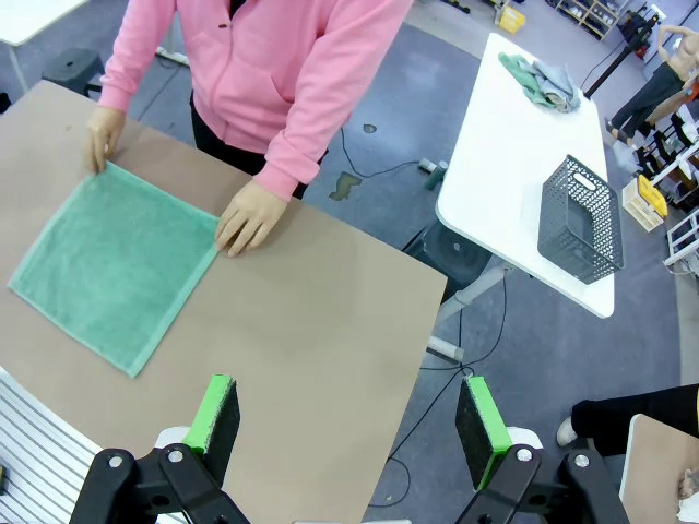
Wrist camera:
Measured from the camera, the farther of the point at (640, 447) and the point at (461, 456) is the point at (461, 456).
The camera's distance to the point at (261, 328) comes out to 67 cm.
From the lens, the point at (363, 393) is about 67 cm away.
Measured from the camera, the farther of the point at (642, 411) and the point at (655, 159) is the point at (655, 159).
The point at (243, 285) lies at roughly 69 cm from the camera.
